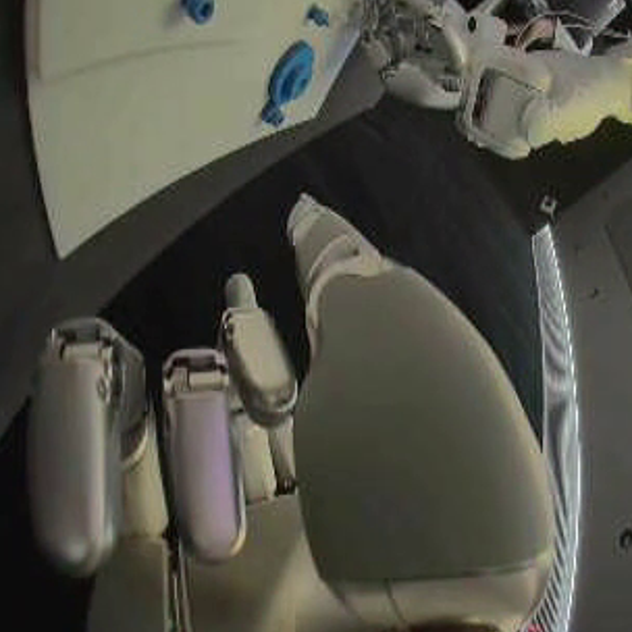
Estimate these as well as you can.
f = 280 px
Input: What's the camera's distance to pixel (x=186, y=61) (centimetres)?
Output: Along the camera's viewing axis, pixel (x=186, y=61) is 14.2 cm out.
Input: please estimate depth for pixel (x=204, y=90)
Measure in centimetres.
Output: Measured from the camera, pixel (x=204, y=90) is 17.7 cm away.
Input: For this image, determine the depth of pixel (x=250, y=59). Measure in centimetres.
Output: The camera is separated from pixel (x=250, y=59) by 19.5 cm.
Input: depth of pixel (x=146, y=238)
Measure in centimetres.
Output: Pixel (x=146, y=238) appears at a camera distance of 26.0 cm.
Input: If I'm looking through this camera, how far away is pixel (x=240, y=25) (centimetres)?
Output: In this image, the depth of pixel (x=240, y=25) is roughly 15.6 cm.
